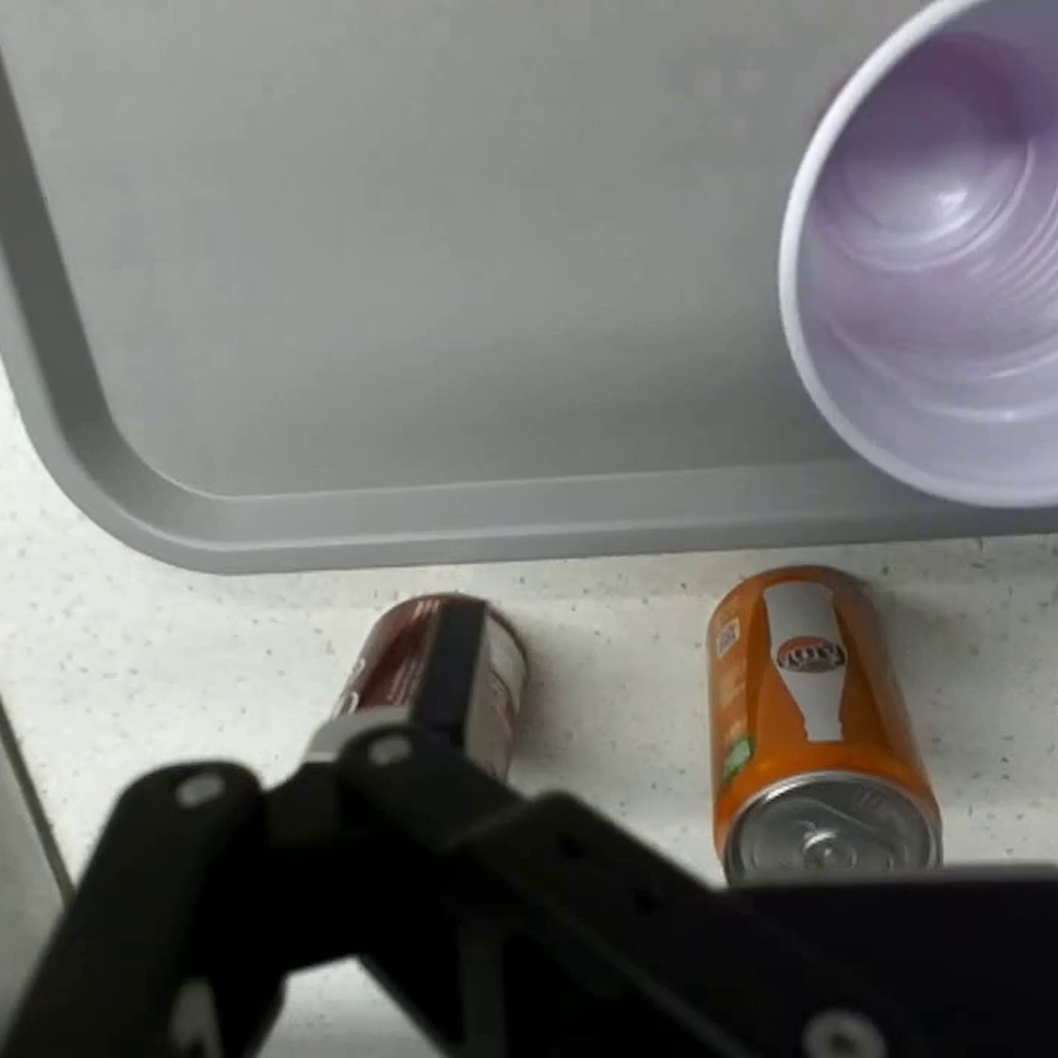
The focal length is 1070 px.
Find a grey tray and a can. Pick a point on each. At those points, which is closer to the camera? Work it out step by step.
Grey tray: at (368, 229), depth ≈ 30.9 cm
Can: at (825, 810), depth ≈ 25.9 cm
Depths: 25.9 < 30.9
Closer: can
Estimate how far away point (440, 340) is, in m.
0.321
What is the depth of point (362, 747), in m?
0.115
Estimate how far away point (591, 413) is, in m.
0.327
